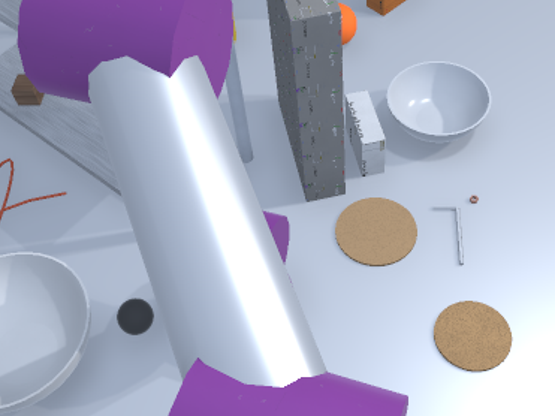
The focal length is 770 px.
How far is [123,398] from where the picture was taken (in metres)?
0.864

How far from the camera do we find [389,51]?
115.6cm

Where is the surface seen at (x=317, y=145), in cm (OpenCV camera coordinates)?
(4.8, -7.5, 91.6)

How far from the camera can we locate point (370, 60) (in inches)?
45.18

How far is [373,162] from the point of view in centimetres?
99.8

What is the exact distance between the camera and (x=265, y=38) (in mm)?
1197

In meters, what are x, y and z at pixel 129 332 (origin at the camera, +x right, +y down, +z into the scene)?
(-0.171, 0.144, 0.888)

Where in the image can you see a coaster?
[473, 335]

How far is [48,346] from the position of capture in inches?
35.66

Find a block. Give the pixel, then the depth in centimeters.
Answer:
(26, 92), 110.5 centimeters

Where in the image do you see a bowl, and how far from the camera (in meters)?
(439, 101), 1.081 meters

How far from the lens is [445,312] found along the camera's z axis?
2.918 feet

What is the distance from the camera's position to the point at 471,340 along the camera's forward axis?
2.841 ft
